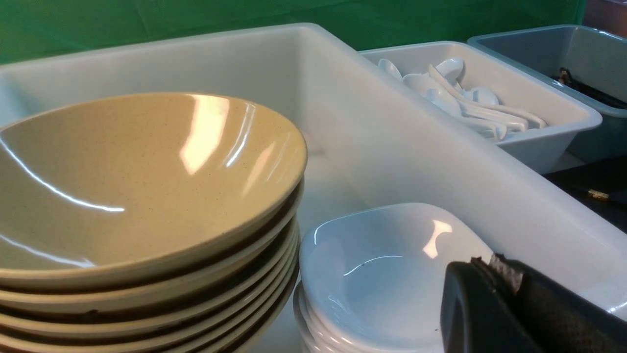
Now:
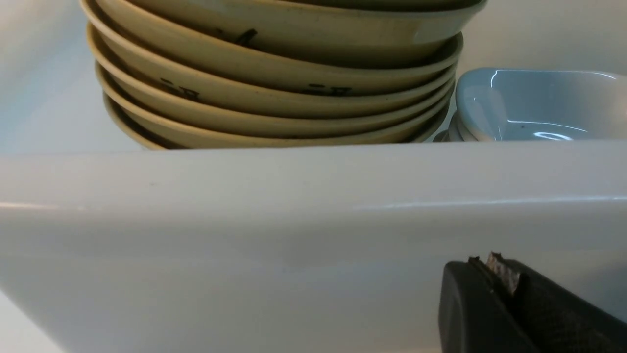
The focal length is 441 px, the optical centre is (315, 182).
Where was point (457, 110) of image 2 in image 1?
[301, 278]
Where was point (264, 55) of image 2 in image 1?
[105, 327]
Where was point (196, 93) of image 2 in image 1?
out of view
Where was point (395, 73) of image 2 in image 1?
[226, 295]
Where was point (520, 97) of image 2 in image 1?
[350, 241]
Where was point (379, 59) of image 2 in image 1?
[210, 289]
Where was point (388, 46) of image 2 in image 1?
[214, 280]
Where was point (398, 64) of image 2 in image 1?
[229, 283]
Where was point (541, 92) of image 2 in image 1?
[366, 232]
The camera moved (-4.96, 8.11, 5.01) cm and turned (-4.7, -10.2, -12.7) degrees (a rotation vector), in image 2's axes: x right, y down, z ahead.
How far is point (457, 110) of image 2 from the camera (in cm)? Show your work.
Same point in image 1: (301, 278)
Lens distortion: small
With the camera's turn undone = (301, 278) rotated by (4.7, 10.2, 12.7) degrees = (362, 245)
Disparity in y = 245 − 110 = 135 px
Pixels from centre = 245 − 182 = 63 px
Depth = (focal length × move down − pixels from centre × move ahead) ÷ disparity = (441 × 8.11 − 63 × 5.01) ÷ 135 = (3576.51 − 315.63) ÷ 135 = 3260.88 ÷ 135 = 24.2 cm
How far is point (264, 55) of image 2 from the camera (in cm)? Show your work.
Same point in image 1: (105, 327)
Lens distortion: small
With the camera's turn undone = (105, 327) rotated by (4.7, 10.2, 12.7) degrees = (177, 243)
Disparity in y = 243 − 55 = 188 px
Pixels from centre = 243 − 182 = 61 px
Depth = (focal length × move down − pixels from centre × move ahead) ÷ disparity = (441 × 8.11 − 61 × 5.01) ÷ 188 = (3576.51 − 305.61) ÷ 188 = 3270.9 ÷ 188 = 17.4 cm
